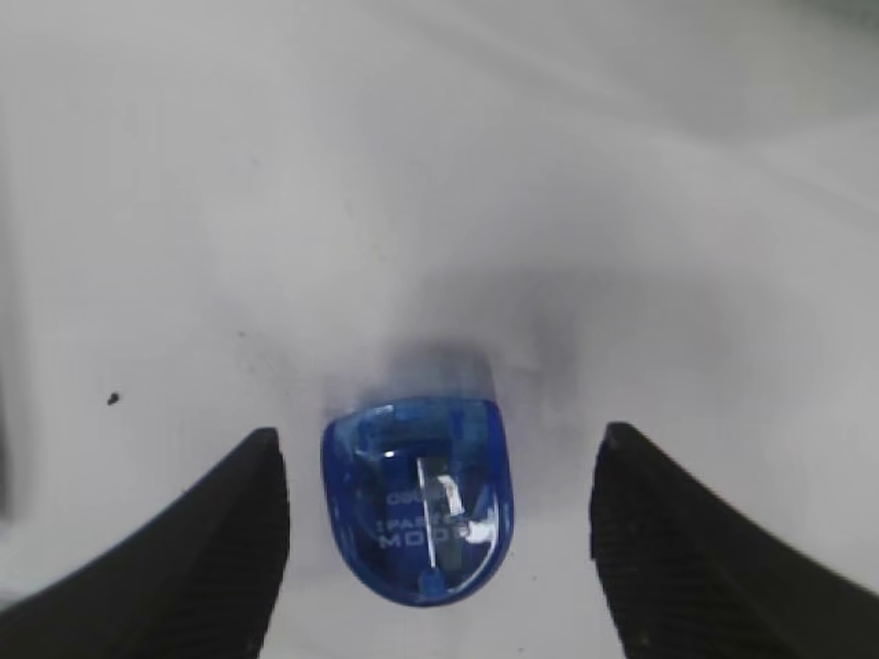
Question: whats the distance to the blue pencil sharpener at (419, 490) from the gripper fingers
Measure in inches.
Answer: approximately 0.5 in

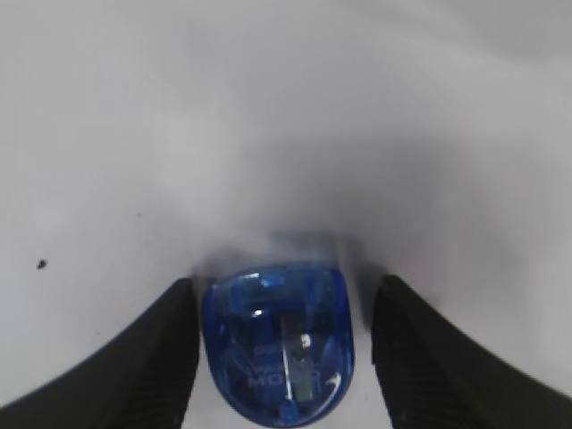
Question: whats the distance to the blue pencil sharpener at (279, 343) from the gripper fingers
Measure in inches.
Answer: approximately 0.7 in

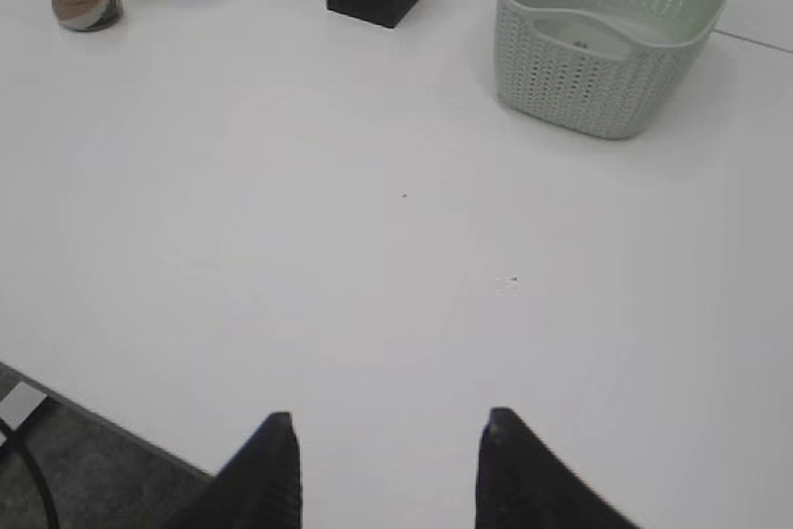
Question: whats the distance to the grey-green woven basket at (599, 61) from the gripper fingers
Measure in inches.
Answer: approximately 15.9 in

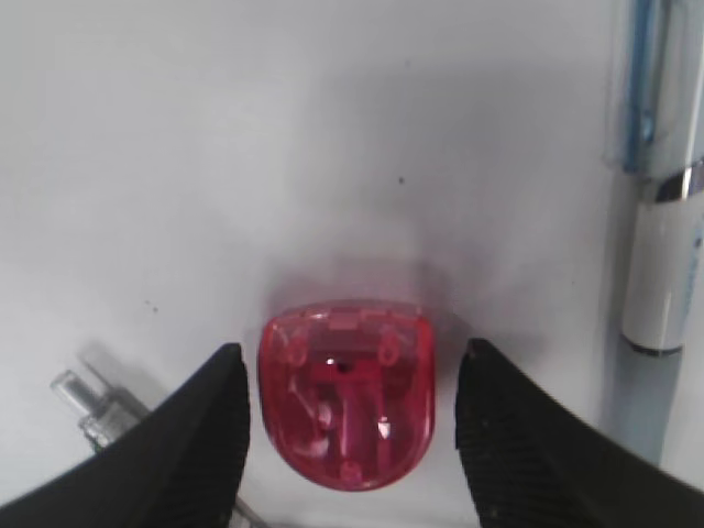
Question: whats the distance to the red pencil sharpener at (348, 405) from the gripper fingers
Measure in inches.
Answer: approximately 0.5 in

